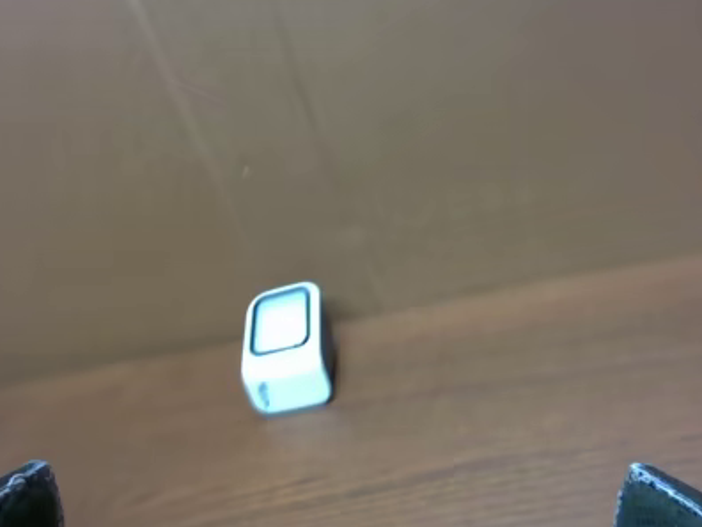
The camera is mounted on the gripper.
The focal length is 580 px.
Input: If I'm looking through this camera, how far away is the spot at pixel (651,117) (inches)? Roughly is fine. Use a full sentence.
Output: The camera is separated from the spot at pixel (651,117) by 23 inches.
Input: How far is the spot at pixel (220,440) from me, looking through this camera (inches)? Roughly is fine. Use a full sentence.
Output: Seen from the camera, the spot at pixel (220,440) lies at a depth of 24 inches.
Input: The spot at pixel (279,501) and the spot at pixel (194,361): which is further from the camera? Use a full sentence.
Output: For the spot at pixel (279,501) versus the spot at pixel (194,361), the deeper object is the spot at pixel (194,361).
